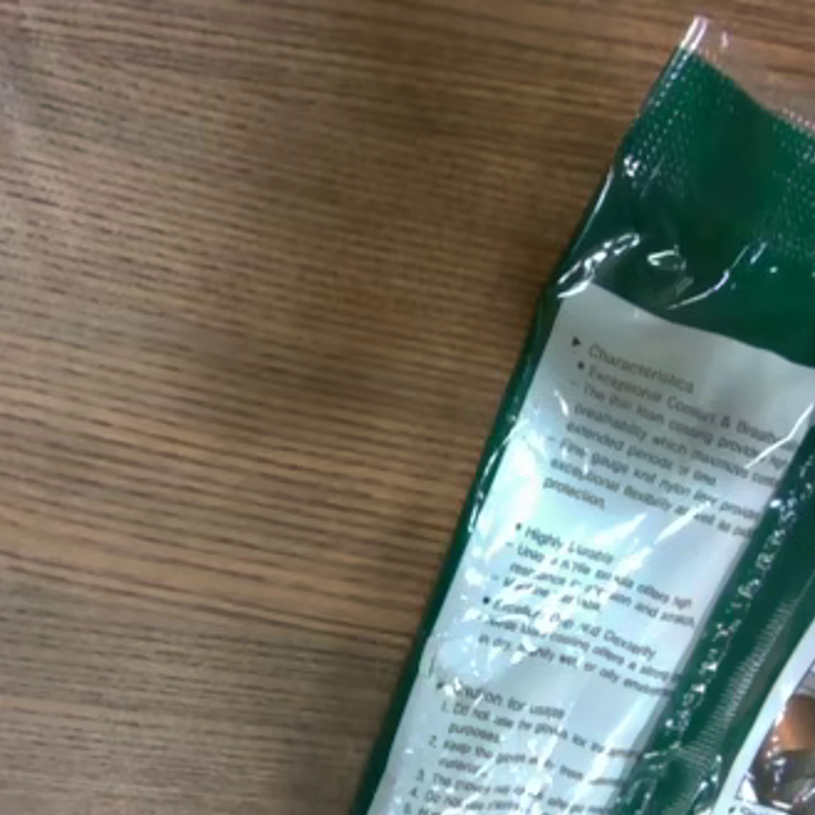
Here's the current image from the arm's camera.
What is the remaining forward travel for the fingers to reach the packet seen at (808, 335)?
72 millimetres along the approach axis.
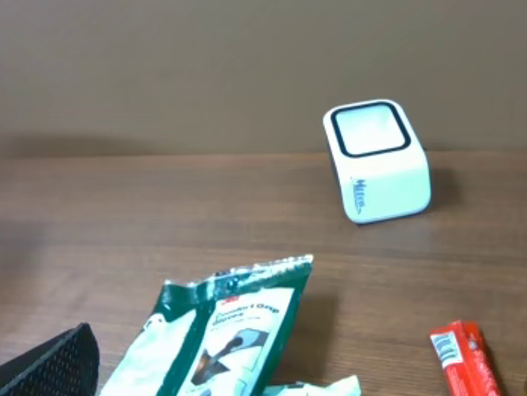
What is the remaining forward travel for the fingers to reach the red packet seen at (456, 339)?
177 millimetres along the approach axis.
